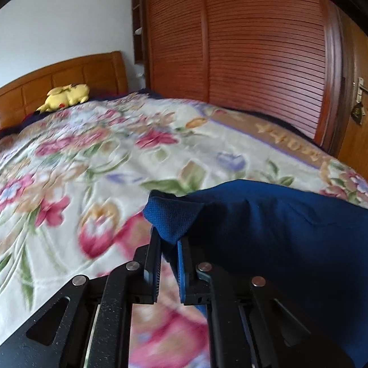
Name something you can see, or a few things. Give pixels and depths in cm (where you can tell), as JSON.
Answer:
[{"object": "yellow plush toy", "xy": [66, 94], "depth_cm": 102.8}, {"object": "wooden headboard", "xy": [60, 76], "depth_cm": 102.3}, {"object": "slatted wardrobe", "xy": [245, 71], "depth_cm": 67.3}, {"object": "dark blue garment", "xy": [287, 241]}]

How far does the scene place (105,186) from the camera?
350mm

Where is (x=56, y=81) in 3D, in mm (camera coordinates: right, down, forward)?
(-1075, -917, 1018)

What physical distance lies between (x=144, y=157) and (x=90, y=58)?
1.489m

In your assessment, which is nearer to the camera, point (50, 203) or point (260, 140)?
point (50, 203)

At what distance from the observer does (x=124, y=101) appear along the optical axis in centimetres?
114.7

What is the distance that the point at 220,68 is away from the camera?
772mm

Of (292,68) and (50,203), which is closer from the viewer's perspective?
(50,203)

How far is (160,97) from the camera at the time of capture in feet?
3.821

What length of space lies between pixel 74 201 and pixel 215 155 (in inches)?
13.82

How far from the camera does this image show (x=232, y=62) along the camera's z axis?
69.9 centimetres

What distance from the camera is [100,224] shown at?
268 mm

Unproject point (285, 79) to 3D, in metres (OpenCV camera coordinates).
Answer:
(0.435, -0.440, 0.544)

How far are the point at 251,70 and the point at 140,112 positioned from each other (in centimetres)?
59.1

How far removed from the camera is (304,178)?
35.8 cm

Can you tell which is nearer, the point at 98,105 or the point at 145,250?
the point at 145,250

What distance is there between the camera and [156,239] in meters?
0.100

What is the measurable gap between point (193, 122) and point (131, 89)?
1333mm
